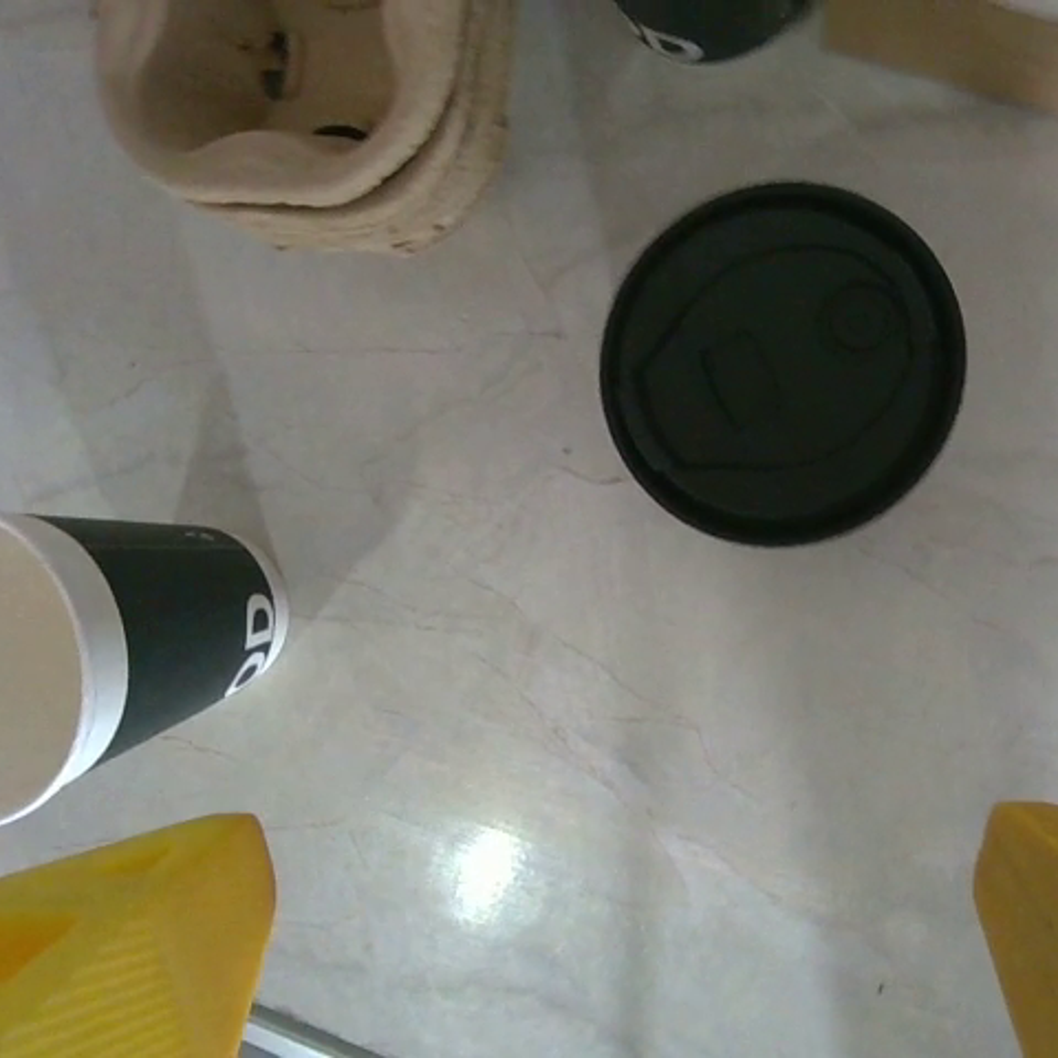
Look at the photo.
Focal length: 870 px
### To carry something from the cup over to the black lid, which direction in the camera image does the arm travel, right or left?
right

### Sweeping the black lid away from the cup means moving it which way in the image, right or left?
right

